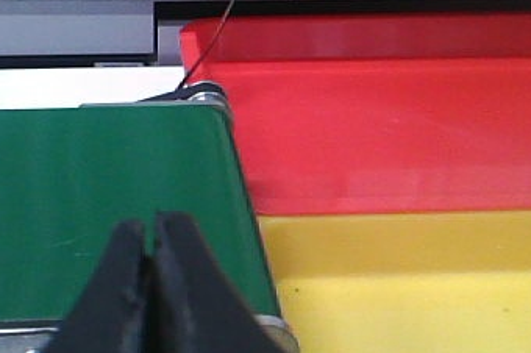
The yellow tray near column 461, row 335 lies ahead of the gripper tips, along the gripper axis, by 173 millimetres.
Seen from the camera, the red tray near column 431, row 125 lies at a depth of 502 millimetres.
Along its own axes, the gripper should go toward the yellow tray near column 461, row 335 by 135 millimetres to the right and 156 millimetres down.
The side-to-side move that centers the gripper on the red tray near column 431, row 125 is 186 millimetres to the right.
